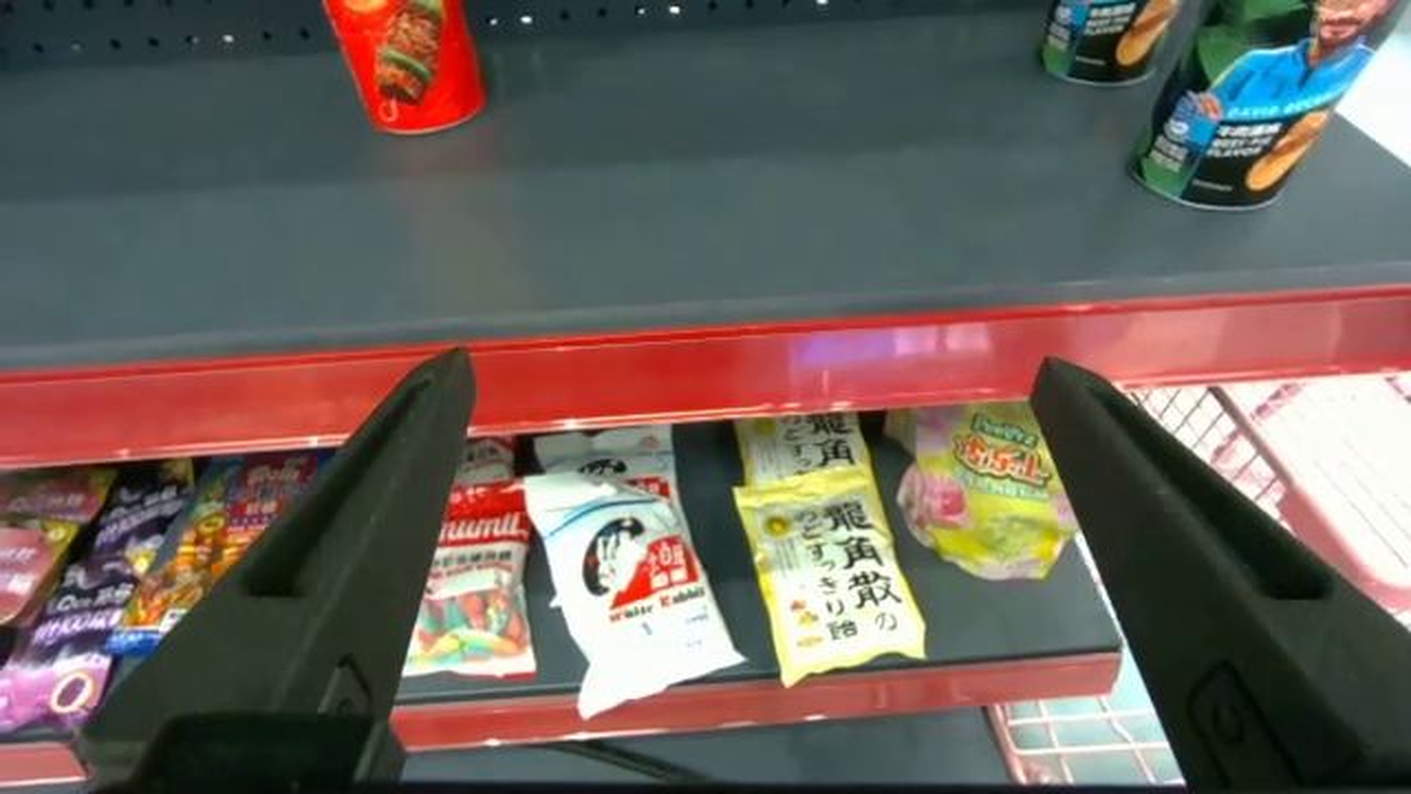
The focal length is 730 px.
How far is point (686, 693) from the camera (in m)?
0.560
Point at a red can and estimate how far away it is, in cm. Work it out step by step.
Pixel: (404, 36)
Opposite edges: (352, 74), (469, 40)
Size in pixels = √((469 − 352)² + (74 − 40)²) = 122 px
Real size ≈ 6.2 cm
Depth = focal length × real size ÷ size in pixels = 730 × 6.2 ÷ 122 = 37.1 cm
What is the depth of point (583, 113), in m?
0.401
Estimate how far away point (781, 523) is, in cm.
63.7
